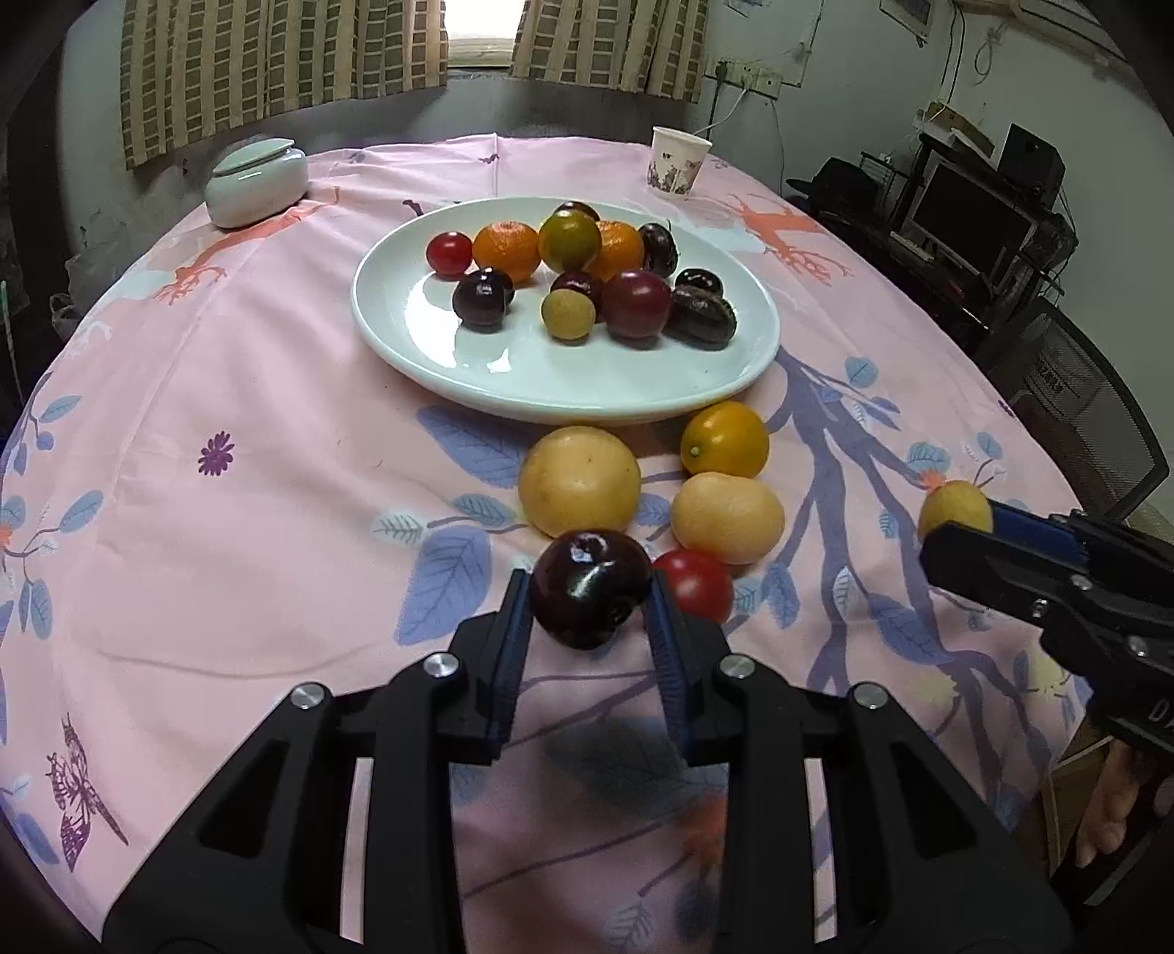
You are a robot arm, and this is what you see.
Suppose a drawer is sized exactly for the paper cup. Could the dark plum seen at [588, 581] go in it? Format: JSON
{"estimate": "yes"}
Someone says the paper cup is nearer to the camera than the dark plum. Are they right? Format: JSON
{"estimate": "no"}
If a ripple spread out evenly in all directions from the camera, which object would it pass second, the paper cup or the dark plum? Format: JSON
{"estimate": "the paper cup"}
